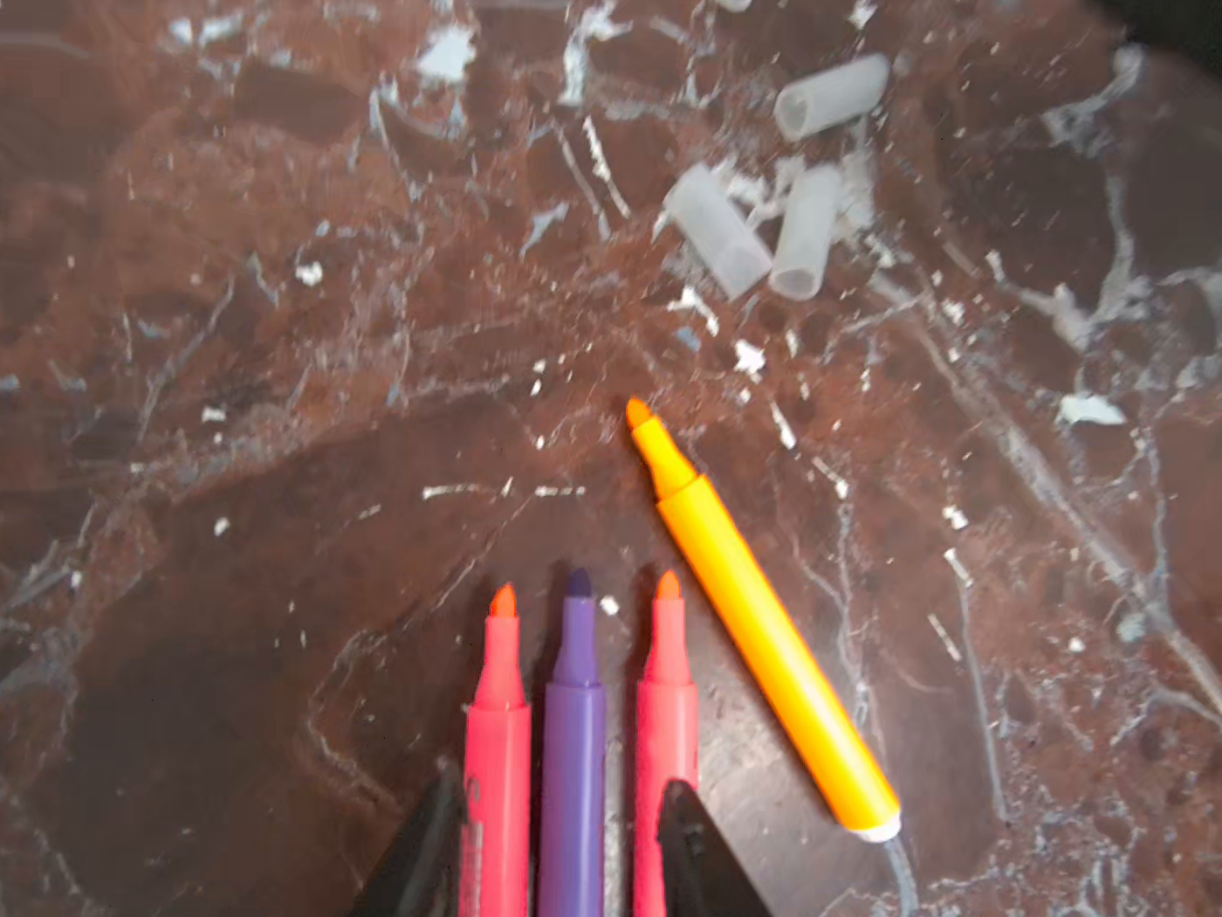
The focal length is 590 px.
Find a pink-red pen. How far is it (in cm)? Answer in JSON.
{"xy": [502, 811], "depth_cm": 13.1}
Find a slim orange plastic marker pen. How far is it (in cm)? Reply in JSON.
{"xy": [781, 662], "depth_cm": 15.1}
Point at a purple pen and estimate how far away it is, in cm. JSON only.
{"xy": [572, 775], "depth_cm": 13.5}
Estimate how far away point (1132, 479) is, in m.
0.206
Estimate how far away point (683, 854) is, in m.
0.077
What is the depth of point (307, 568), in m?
0.142
